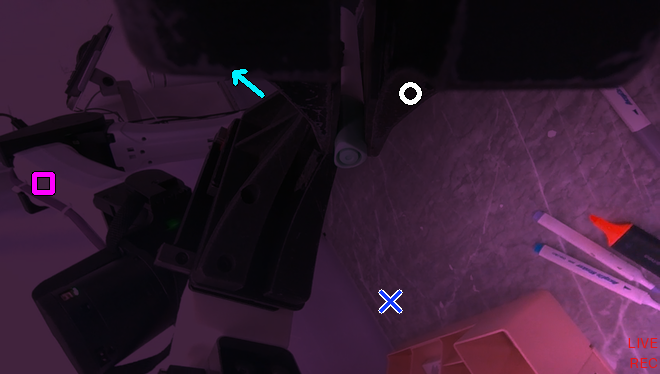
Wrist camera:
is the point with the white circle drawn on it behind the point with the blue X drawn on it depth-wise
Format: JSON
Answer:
{"result": false}
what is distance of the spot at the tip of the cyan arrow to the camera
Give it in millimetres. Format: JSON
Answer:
{"result_mm": 34}
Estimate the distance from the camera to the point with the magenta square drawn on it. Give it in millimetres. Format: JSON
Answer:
{"result_mm": 347}
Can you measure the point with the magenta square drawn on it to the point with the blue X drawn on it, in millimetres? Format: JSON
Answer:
{"result_mm": 533}
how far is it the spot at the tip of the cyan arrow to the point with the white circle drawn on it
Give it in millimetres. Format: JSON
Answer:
{"result_mm": 58}
